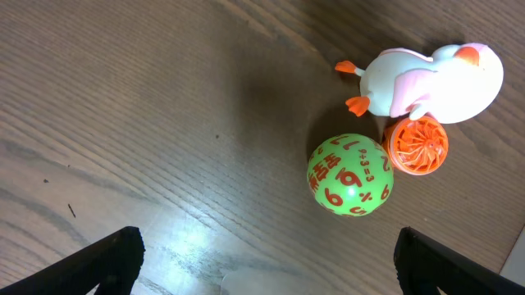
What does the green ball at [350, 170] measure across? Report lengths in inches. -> About 2.4 inches.
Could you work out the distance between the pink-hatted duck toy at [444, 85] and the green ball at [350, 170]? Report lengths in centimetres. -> About 10.5 centimetres.
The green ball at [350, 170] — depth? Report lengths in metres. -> About 0.186 metres.
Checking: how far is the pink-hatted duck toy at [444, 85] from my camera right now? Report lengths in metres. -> About 0.207 metres.
